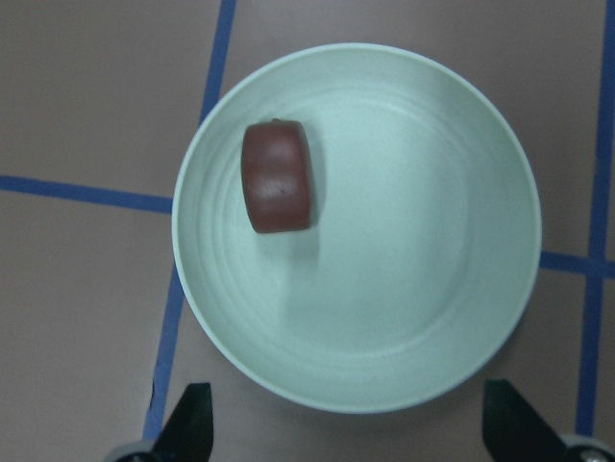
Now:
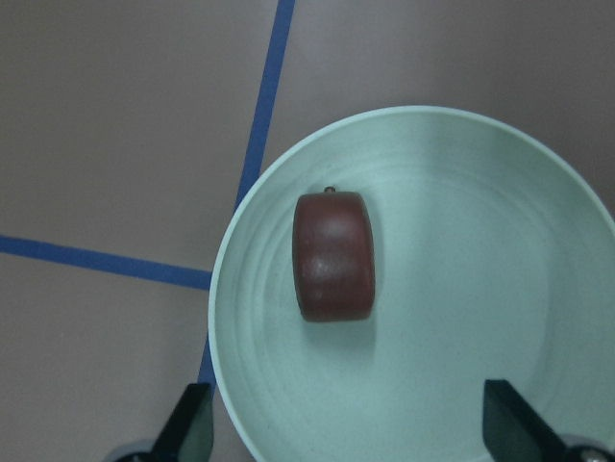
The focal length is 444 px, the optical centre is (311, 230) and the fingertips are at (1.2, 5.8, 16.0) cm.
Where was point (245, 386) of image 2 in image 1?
[208, 291]
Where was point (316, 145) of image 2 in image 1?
[261, 82]
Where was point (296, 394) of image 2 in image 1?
[252, 297]
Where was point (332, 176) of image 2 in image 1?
[278, 110]
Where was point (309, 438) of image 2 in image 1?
[264, 332]
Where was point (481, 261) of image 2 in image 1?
[410, 180]
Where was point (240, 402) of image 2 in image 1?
[203, 303]
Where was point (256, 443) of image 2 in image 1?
[217, 334]
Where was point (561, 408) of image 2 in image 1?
[477, 301]
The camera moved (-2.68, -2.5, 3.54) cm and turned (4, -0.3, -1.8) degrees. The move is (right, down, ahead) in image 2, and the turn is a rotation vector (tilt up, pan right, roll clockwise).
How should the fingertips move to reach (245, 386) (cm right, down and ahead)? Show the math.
In image 1: (208, 291)
Lens distortion: small
Without the rotation = (208, 291) rotated by (-4, 0.3, 1.8) degrees = (207, 320)
Disparity in y = 320 - 386 = -66 px
Pixels from centre = 320 - 230 = 90 px
Depth = (focal length * move down - pixels from centre * move ahead) / disparity = (444 * (-2.5) - 90 * 3.54) / (-66) = (-1110 - 318.6) / (-66) = -1428.6 / (-66) = 21.6 cm
Right of the camera = (x - centre x) * depth / focal length = (245 - 311) * 21.6 / 444 = -3.2 cm
Down from the camera = (y - centre y) * depth / focal length = (386 - 230) * 21.6 / 444 = 7.6 cm
From the fingertips = (right, down, depth) - fingertips = (-3.2, 7.6, 21.6) - (1.2, 5.8, 16.0) = (-4.4, 1.8, 5.6) cm
Between the fingers? no
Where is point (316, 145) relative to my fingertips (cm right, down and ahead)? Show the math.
In image 1: (261, 82)
Lens distortion: small
Without the rotation = (261, 82) rotated by (-4, 0.3, 1.8) degrees = (268, 114)
Disparity in x = 268 - 316 = -48 px
Pixels from centre = 268 - 311 = -43 px
Depth = (focal length * move right - pixels from centre * move ahead) / disparity = (444 * (-2.68) - (-43) * 3.54) / (-48) = (-1189.92 - (-152.22)) / (-48) = -1037.7 / (-48) = 21.6 cm
Right of the camera = (x - centre x) * depth / focal length = (316 - 311) * 21.6 / 444 = 0.2 cm
Down from the camera = (y - centre y) * depth / focal length = (145 - 230) * 21.6 / 444 = -4.1 cm
From the fingertips = (right, down, depth) - fingertips = (0.2, -4.1, 21.6) - (1.2, 5.8, 16.0) = (-1.0, -9.9, 5.6) cm
Between the fingers? no
